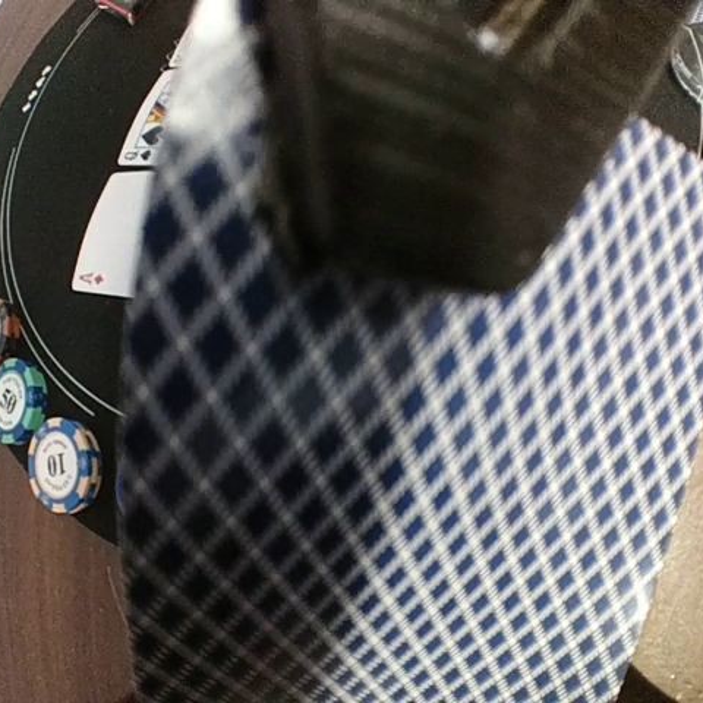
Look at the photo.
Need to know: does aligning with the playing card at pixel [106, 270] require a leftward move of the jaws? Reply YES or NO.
YES
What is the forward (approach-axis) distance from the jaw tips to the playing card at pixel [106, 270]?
Roughly 130 millimetres.
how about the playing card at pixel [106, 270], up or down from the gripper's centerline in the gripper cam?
Shift up.
